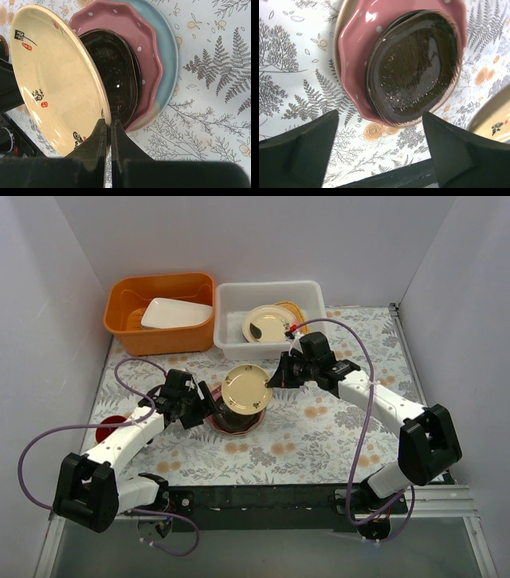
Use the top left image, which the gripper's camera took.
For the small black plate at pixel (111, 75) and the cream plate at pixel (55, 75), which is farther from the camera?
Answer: small black plate
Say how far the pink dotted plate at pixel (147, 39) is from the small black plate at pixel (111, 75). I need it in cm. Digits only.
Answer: 6.6
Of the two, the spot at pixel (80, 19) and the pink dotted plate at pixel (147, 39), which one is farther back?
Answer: spot at pixel (80, 19)
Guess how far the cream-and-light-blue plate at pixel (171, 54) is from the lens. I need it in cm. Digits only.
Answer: 25.7
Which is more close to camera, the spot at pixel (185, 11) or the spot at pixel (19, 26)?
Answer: spot at pixel (19, 26)
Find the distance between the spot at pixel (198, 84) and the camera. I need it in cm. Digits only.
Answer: 25.6
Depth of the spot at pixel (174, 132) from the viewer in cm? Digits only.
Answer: 27.7
